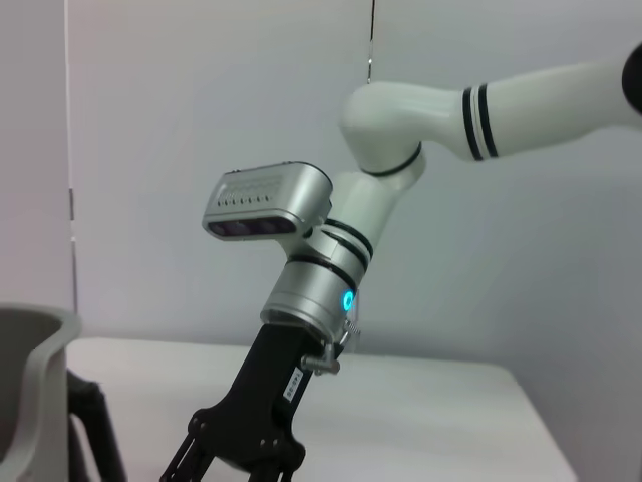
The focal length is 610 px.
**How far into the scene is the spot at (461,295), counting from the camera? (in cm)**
From the lens, the spot at (461,295) is about 81 cm away.

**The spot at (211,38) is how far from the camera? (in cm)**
From where the picture was taken, the spot at (211,38) is about 77 cm away.

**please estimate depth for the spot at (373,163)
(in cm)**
In camera coordinates, the spot at (373,163) has a depth of 51 cm.

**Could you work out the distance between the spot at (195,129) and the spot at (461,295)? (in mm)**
The estimated distance from the spot at (461,295) to the spot at (195,129) is 409 mm.

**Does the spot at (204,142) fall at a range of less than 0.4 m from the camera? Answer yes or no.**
no

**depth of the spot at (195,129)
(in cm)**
Relative to the camera, the spot at (195,129) sits at a depth of 79 cm.

